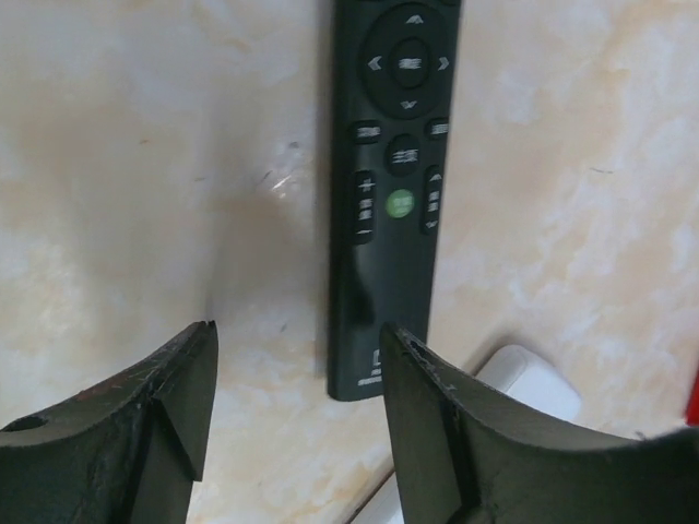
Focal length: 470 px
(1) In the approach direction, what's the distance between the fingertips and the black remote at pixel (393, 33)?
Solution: Approx. 5.0 cm
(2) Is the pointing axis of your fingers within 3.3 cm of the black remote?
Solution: No
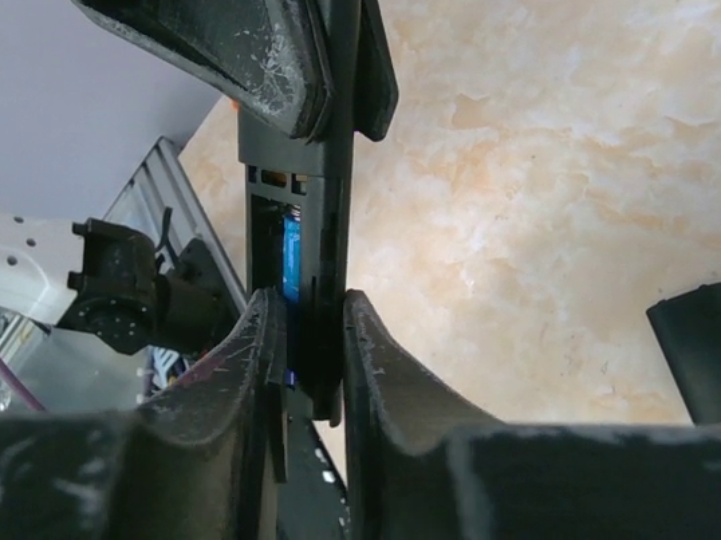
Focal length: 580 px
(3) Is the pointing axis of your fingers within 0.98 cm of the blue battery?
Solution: No
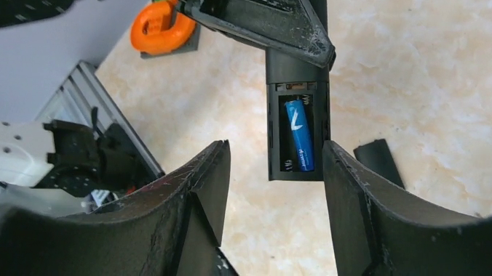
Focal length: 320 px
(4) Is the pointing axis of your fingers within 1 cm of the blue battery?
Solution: No
